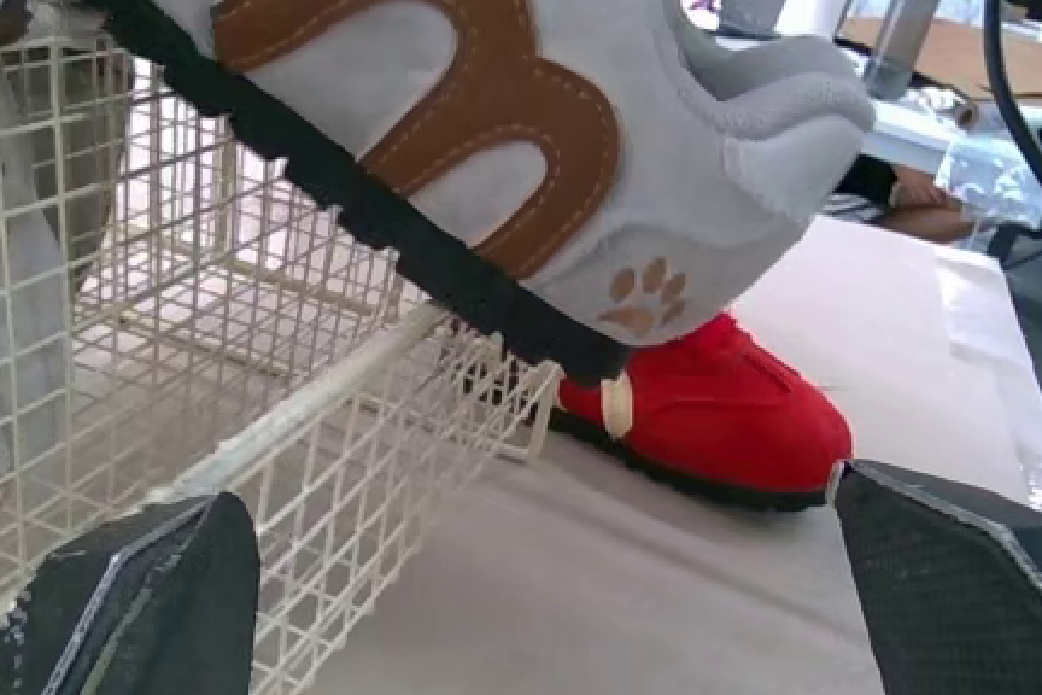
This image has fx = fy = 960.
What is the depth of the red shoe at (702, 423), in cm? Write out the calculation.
Actual size ≈ 6.2 cm
Endpoints: (674, 483), (747, 334)
Size in pixels = √((747 − 674)² + (483 − 334)²) = 166 px
Depth = focal length × actual size ÷ size in pixels = 960 × 6.2 ÷ 166 = 35.9 cm
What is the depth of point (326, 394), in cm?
15.0
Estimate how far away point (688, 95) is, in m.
0.149
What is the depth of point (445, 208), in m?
0.163
